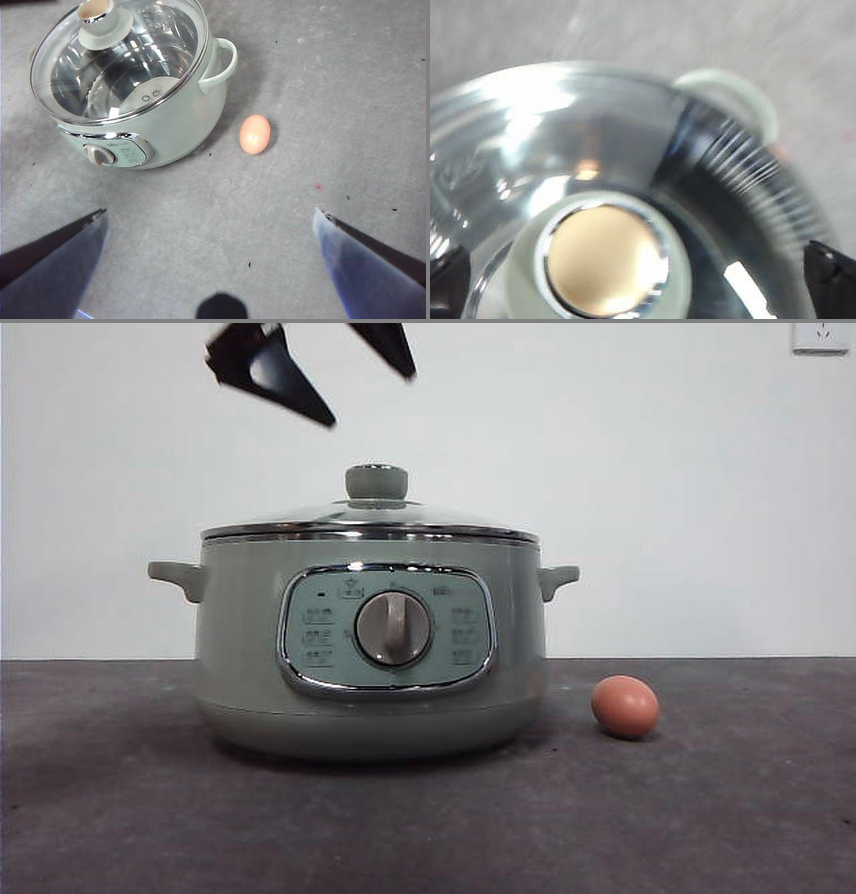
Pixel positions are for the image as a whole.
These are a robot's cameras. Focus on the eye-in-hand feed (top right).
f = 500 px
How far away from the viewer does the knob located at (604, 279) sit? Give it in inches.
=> ~7 inches
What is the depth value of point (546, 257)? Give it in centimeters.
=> ~17 centimeters
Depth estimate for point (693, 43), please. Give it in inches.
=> ~19 inches
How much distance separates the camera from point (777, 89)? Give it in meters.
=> ~0.46 meters
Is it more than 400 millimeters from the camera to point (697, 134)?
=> no
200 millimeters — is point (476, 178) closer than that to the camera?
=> no
